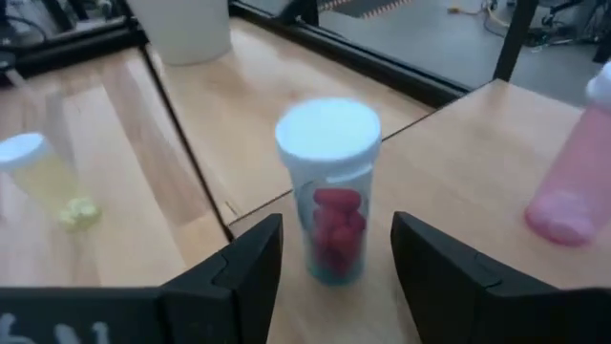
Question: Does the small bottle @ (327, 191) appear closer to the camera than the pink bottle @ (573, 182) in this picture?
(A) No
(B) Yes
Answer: (B)

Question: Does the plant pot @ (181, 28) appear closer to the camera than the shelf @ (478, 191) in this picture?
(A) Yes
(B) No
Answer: (B)

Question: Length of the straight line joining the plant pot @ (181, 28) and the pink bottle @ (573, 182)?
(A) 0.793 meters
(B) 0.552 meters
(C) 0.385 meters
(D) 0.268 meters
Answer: (C)

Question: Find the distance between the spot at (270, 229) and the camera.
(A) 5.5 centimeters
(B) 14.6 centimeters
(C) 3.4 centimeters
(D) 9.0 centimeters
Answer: (D)

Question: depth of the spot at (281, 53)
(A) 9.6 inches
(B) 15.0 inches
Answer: (B)

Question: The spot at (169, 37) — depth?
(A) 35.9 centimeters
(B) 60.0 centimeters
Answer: (A)

